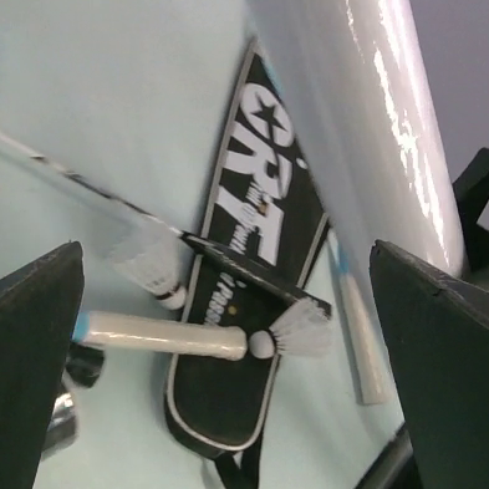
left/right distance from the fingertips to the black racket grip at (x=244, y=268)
0.014 m to the right
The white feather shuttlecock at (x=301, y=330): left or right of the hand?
right
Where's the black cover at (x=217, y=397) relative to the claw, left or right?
left
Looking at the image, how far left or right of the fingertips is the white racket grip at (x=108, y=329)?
0.094 m to the left
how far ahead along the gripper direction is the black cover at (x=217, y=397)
about 0.055 m
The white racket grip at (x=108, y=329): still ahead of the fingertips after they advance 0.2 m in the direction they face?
nope
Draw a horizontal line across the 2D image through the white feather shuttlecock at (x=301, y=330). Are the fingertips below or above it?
above
